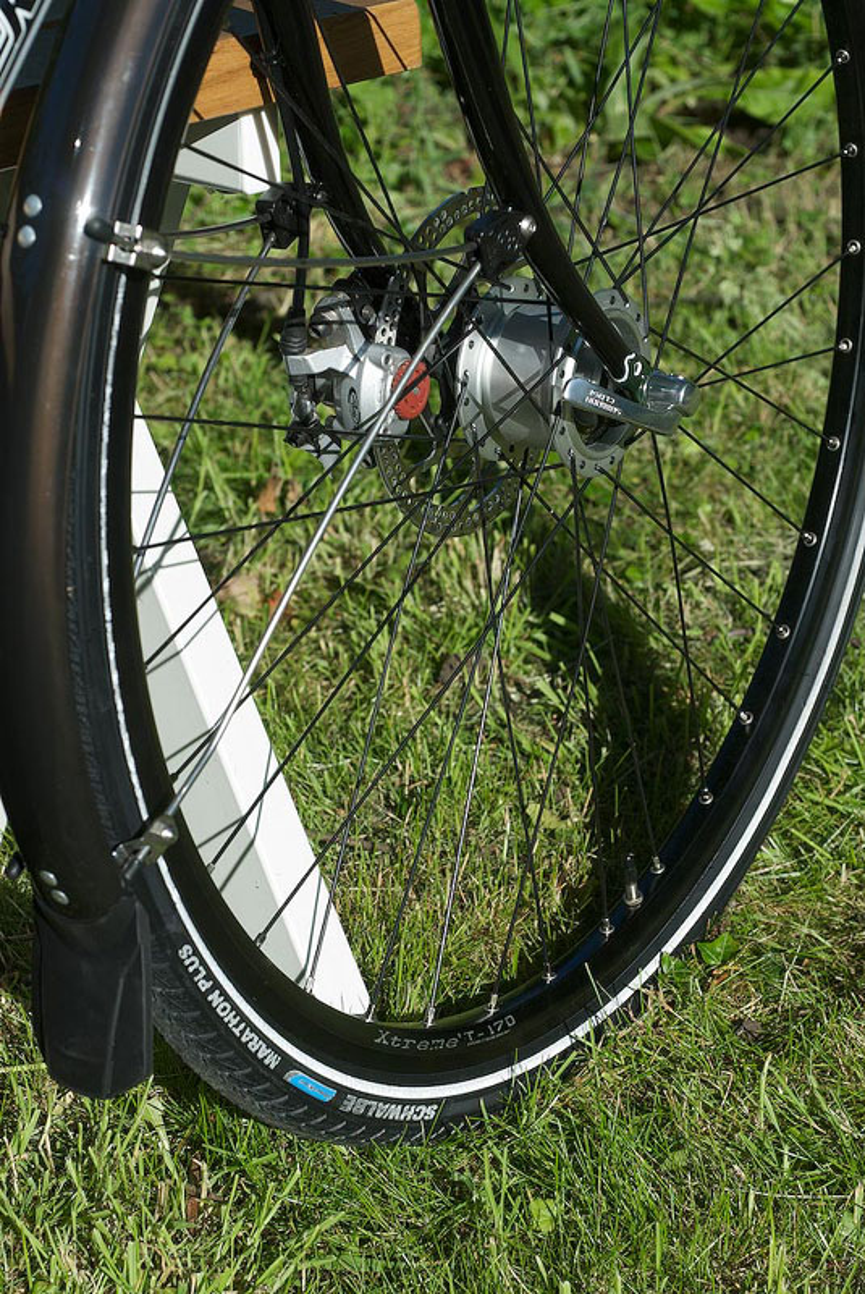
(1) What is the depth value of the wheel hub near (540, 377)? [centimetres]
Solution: 107.3 cm
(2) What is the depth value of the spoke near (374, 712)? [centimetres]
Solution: 116.3 cm
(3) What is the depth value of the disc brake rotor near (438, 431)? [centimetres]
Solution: 110.5 cm
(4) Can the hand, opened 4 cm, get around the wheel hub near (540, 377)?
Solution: no
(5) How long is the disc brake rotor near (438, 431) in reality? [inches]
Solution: 6.0 in
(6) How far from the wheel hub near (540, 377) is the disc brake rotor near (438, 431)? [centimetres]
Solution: 6.1 cm
